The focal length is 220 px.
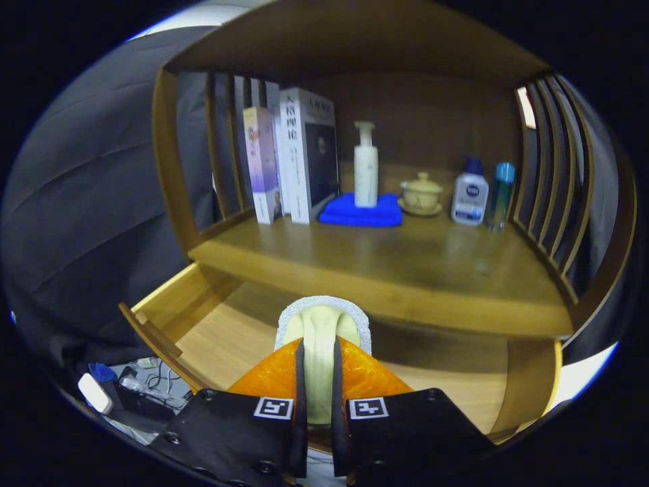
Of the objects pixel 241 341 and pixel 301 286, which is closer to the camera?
pixel 301 286

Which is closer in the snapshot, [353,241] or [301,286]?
[301,286]

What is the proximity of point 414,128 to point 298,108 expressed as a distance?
0.246 m

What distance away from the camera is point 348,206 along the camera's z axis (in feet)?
1.247

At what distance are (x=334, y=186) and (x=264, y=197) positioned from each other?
15.4 centimetres

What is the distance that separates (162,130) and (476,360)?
567 mm

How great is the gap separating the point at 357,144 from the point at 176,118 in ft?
1.203

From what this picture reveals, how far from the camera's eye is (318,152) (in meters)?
0.361

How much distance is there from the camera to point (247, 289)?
0.384 meters

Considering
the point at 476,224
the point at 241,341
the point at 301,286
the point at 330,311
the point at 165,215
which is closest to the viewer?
the point at 330,311

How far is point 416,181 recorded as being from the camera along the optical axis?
37.7cm

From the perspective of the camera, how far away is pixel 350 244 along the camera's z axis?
0.297m

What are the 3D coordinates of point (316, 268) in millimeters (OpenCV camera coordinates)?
(-10, 32, 250)

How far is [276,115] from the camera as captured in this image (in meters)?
0.315

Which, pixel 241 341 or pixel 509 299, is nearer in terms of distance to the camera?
pixel 509 299

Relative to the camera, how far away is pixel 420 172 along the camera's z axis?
41.8 centimetres

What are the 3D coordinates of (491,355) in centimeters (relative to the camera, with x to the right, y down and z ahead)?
(23.6, 17.7, 20.4)

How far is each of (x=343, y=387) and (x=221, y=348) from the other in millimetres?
261

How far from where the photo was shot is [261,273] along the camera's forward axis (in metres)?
0.248

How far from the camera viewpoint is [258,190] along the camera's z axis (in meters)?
0.359

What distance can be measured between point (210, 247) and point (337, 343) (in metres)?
0.282

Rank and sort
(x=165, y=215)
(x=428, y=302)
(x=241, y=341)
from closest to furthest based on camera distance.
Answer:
(x=428, y=302), (x=241, y=341), (x=165, y=215)

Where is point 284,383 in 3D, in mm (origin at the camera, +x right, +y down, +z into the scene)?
(-18, 74, 81)
